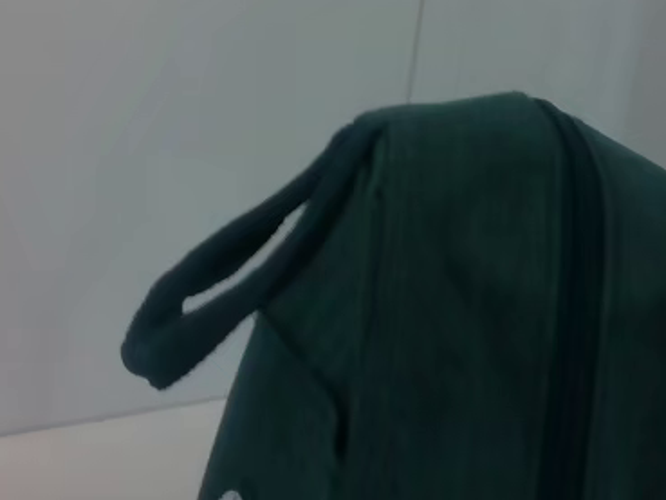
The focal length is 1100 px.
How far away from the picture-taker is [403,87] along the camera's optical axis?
29.11 inches

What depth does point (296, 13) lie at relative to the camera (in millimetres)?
653

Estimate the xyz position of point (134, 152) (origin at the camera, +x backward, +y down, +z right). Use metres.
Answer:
(-0.587, -0.051, -0.104)

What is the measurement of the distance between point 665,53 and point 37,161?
66.3cm

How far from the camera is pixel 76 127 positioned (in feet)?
1.832

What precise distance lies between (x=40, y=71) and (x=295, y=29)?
0.560 ft

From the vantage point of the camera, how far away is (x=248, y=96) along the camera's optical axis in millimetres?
637

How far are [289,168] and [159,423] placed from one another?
171 millimetres

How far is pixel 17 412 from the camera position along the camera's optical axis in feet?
1.858

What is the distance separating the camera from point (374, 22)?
70.5cm

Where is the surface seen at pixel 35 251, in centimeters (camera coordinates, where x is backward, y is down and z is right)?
(-55.5, 0.1, -14.6)

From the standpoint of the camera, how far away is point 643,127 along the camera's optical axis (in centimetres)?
100.7

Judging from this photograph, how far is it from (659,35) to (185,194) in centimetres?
56.3

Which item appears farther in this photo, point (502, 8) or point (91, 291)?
point (502, 8)

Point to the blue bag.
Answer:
(520, 405)

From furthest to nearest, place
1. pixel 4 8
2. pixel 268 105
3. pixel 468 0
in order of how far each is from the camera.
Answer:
pixel 468 0 → pixel 268 105 → pixel 4 8

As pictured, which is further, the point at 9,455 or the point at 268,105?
the point at 268,105

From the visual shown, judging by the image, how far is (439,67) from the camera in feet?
2.505
